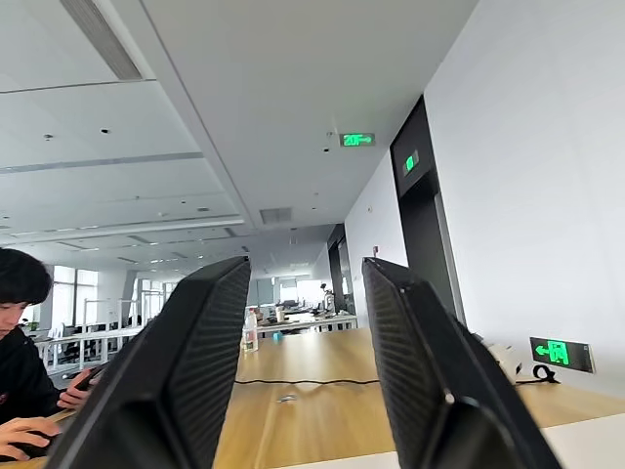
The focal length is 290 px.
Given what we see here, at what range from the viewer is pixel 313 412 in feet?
1.923

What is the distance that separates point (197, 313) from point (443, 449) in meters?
0.056

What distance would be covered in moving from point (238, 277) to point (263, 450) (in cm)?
47.8

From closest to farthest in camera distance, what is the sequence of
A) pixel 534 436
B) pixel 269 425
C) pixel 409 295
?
pixel 534 436 < pixel 409 295 < pixel 269 425

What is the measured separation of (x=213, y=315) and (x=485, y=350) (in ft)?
0.194

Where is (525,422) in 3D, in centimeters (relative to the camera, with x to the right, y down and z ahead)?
(3.4, 2.7, 4.7)

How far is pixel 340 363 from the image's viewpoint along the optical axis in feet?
3.165

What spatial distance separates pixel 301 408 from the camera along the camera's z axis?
61.8cm

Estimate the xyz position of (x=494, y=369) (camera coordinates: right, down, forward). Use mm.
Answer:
(33, 22, 55)

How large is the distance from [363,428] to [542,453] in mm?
530

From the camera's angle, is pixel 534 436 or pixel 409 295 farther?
pixel 409 295

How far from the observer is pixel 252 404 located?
68.0cm

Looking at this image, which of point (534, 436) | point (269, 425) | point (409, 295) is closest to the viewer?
point (534, 436)

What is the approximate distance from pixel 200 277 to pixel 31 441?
2.256 ft

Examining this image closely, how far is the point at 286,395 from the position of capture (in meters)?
0.718

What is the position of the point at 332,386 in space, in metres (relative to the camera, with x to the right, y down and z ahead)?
(0.047, 0.340, 0.741)

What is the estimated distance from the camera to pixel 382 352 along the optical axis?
0.257ft

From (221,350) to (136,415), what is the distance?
25 millimetres

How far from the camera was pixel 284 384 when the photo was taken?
0.807 m

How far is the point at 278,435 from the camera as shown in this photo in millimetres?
507

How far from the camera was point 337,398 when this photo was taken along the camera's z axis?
656 millimetres

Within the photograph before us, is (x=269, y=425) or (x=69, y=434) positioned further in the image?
(x=269, y=425)

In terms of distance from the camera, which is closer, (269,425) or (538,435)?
(538,435)
